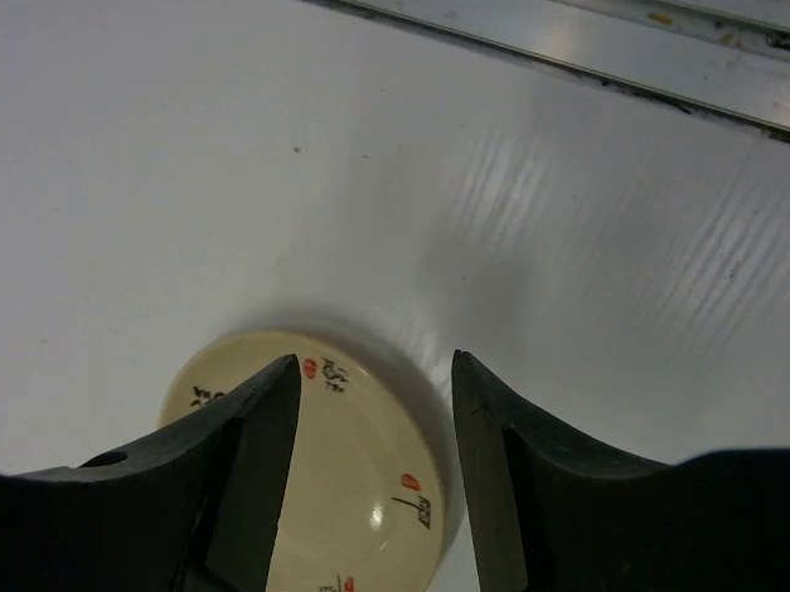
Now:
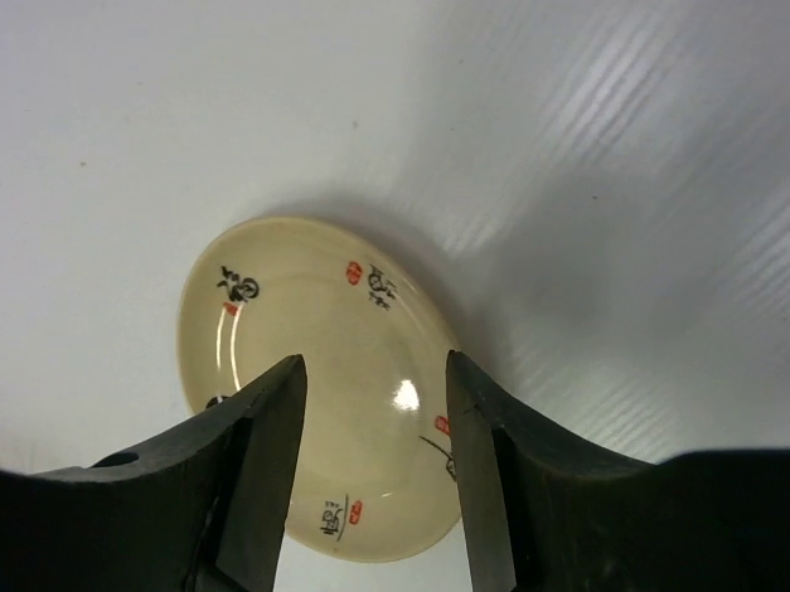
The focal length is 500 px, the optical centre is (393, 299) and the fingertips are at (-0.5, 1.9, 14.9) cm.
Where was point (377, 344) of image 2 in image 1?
[339, 423]
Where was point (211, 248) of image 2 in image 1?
[182, 374]
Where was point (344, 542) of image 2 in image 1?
out of view
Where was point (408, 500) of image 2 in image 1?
[393, 561]
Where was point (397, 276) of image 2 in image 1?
[347, 363]
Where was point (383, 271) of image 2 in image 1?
[334, 361]
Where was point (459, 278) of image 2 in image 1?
[400, 358]
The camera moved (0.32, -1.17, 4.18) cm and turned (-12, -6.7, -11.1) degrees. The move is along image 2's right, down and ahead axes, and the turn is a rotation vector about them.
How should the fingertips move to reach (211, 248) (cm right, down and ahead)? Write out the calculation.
Match in image 1: (182, 374)
Lens distortion: small
Without the rotation = (182, 374) rotated by (12, 6.7, 11.1) degrees = (248, 234)
Shift in x = 248 - 211 = 37 px
Pixels from centre = 248 - 393 = -145 px
Depth = (focal length * move right - pixels from centre * move ahead) / shift = (500 * 0.32 - (-145) * 4.18) / 37 = (160 - (-606.1)) / 37 = 766.1 / 37 = 20.7 cm
Right of the camera = (x - centre x) * depth / focal length = (211 - 393) * 20.7 / 500 = -7.5 cm
Down from the camera = (y - centre y) * depth / focal length = (248 - 299) * 20.7 / 500 = -2.1 cm
From the fingertips = (right, down, depth) - fingertips = (-7.5, -2.1, 20.7) - (-0.5, 1.9, 14.9) = (-7.0, -4.0, 5.8) cm
Between the fingers? no
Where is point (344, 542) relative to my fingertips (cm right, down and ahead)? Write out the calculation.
Match in image 1: out of view, so can't triangulate
Depth ≈ 22.0 cm
Right of the camera = (x - centre x) * depth / focal length = (344 - 393) * 22.0 / 500 = -2.2 cm
Down from the camera = (y - centre y) * depth / focal length = (542 - 299) * 22.0 / 500 = 10.7 cm
From the fingertips = (right, down, depth) - fingertips = (-2.2, 10.7, 22.0) - (-0.5, 1.9, 14.9) = (-1.7, 8.8, 7.1) cm
Between the fingers? no
